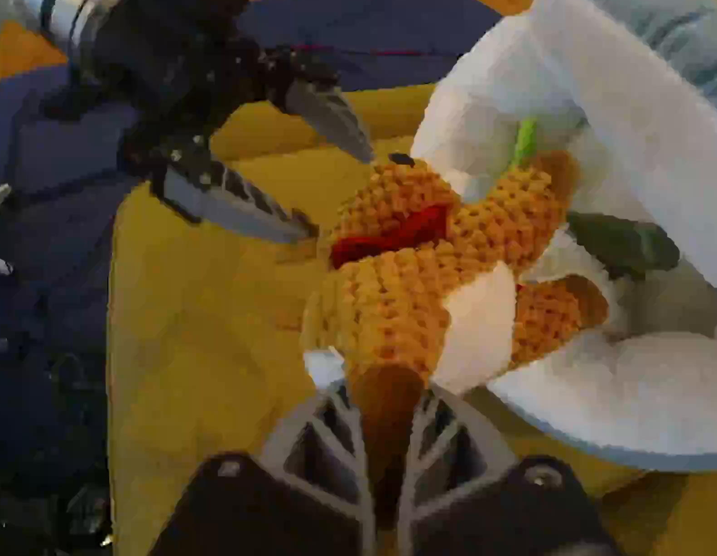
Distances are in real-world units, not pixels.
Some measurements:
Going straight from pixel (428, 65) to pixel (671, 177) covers 183.3 centimeters.
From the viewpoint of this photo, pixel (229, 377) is 47.5 centimeters away.
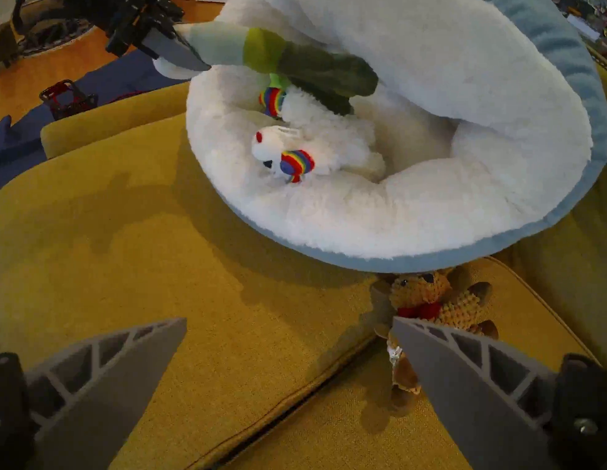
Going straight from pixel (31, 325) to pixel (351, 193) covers 41.2 centimeters.
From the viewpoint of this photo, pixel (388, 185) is 29.4 centimeters away.
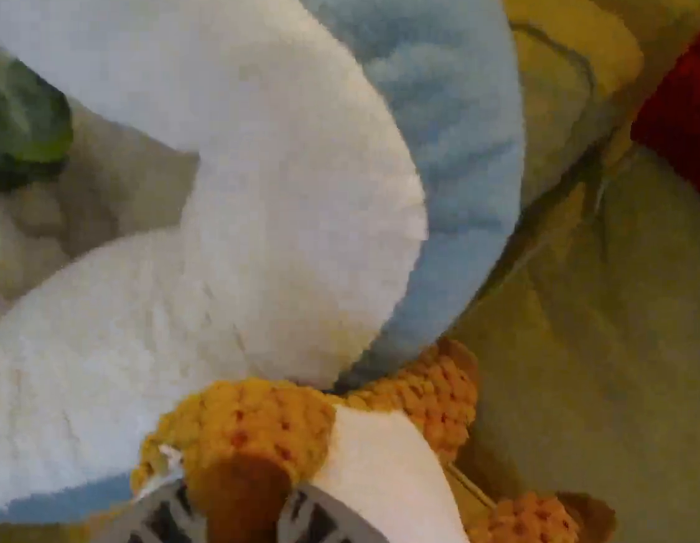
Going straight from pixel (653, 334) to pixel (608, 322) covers 3.0 centimeters.
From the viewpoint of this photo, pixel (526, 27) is 42.4 centimeters away.
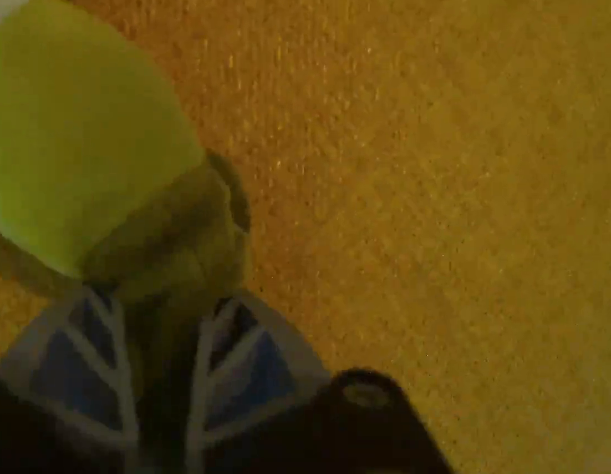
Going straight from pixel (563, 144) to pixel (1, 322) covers 18.9 centimeters.
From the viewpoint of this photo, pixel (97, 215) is 9.2 centimeters away.
